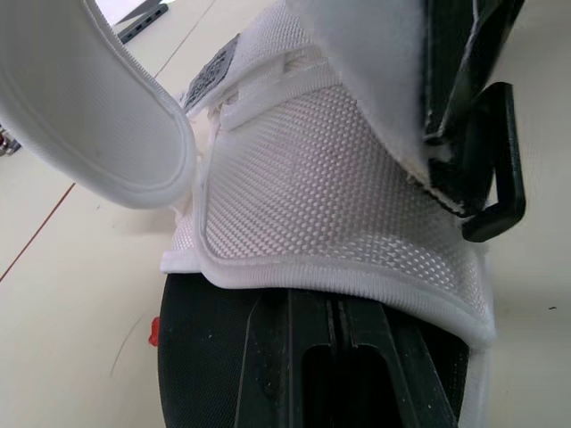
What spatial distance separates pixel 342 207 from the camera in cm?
7.1

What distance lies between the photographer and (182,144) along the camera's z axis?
0.116 metres

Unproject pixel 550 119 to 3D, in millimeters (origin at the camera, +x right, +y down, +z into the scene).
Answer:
(101, -37, 130)

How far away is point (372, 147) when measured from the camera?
7.2cm

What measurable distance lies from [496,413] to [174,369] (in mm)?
84

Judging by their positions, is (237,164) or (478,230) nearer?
(478,230)

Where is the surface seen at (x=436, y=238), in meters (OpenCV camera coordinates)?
(0.031, 0.005, 0.071)

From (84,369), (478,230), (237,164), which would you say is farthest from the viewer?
(84,369)

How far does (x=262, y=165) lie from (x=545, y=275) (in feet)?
0.269

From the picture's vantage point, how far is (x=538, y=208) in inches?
4.30

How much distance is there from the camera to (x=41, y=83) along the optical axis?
0.078 meters

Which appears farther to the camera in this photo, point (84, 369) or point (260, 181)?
point (84, 369)

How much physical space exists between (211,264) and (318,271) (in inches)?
1.18

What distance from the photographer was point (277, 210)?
0.078 m

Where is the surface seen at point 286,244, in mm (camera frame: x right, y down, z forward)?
(0, 6, 72)

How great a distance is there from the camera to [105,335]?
135mm

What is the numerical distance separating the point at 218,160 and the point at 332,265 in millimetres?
52

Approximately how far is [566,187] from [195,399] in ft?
0.423

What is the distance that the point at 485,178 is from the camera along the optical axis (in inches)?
2.77

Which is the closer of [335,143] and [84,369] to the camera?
[335,143]

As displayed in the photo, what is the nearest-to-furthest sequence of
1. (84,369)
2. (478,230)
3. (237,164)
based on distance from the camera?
(478,230), (237,164), (84,369)

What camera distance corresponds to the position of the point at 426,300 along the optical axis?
6.7cm

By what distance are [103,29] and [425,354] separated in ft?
0.353
